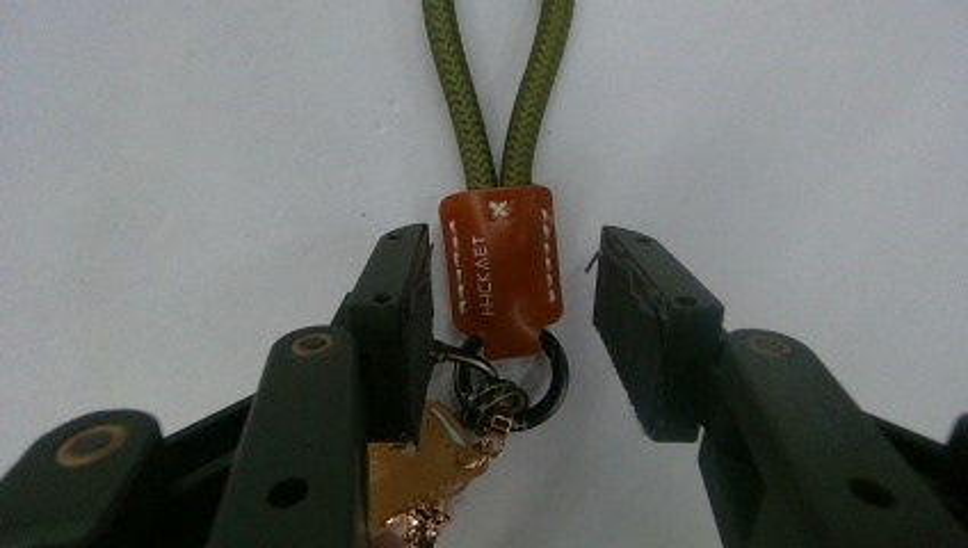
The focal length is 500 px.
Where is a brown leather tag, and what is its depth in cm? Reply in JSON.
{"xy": [496, 220], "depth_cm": 10.9}
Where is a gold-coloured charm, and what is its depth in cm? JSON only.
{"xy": [418, 473], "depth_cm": 11.9}
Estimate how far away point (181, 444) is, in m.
0.064
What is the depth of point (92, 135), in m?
0.111
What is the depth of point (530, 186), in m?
0.109
